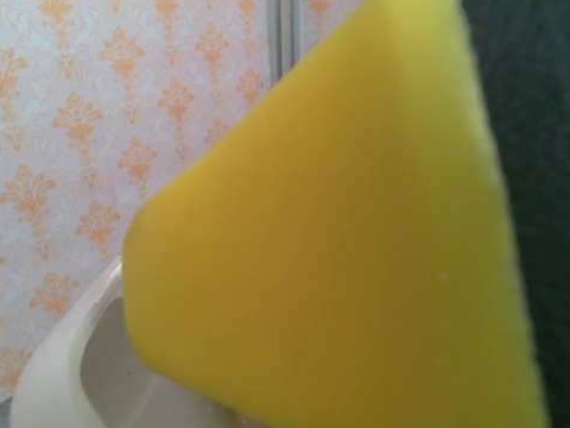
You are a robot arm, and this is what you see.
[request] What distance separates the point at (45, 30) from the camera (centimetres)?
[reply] Approx. 46.3 cm.
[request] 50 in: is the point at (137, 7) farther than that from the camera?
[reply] No.
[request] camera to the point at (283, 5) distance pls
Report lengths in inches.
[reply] Approx. 27.4 in.
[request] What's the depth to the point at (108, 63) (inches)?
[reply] Approx. 20.6 in.
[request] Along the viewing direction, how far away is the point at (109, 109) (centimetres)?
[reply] Approx. 53.6 cm.
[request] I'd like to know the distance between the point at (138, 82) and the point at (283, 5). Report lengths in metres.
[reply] Approx. 0.263 m.
